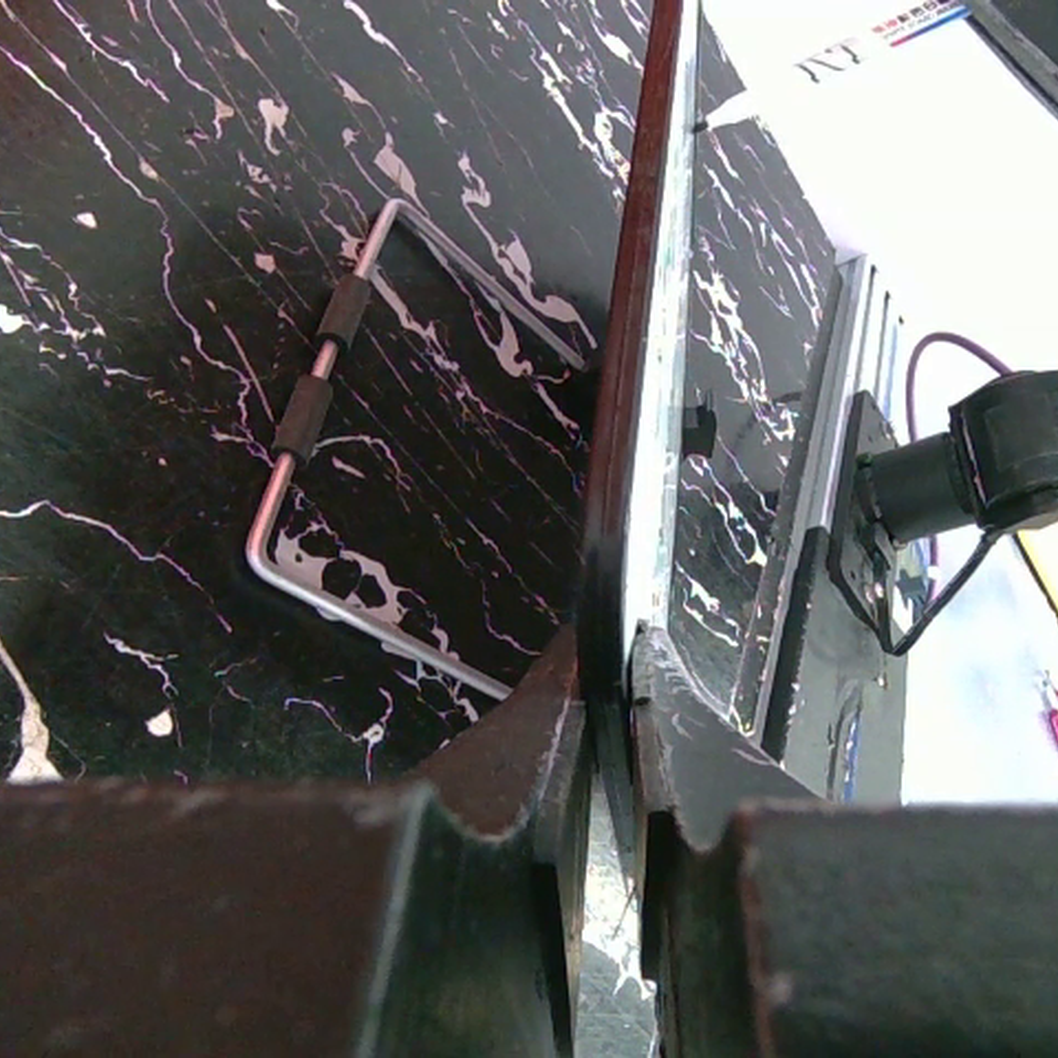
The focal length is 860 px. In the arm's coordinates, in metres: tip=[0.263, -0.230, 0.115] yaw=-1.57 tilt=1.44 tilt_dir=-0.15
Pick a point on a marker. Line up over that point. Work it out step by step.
Marker: at (832, 56)
Where the gripper would land: (276, 748)
Gap right in the picture ≈ 0.076 m
Gap up in the picture ≈ 0.232 m
Picture right, in the arm's axes = (cos(yaw), sin(yaw)) = (cos(-1.57), sin(-1.57)) = (0.001, -1.000)
Picture up, in the arm's axes = (-sin(yaw), cos(yaw)) = (1.000, 0.001)
Move = gap right · picture right + gap up · picture up = 0.076 · (0.001, -1.000) + 0.232 · (1.000, 0.001) = (0.232, -0.076) m
New position = tip + move = (0.263, -0.230) + (0.232, -0.076) = (0.495, -0.306) m
Distance to move = √(0.232² + (-0.076)²) = 0.244 m
Lined up before moving (within 0.02 m)? 0.244 ≥ 0.02, so no
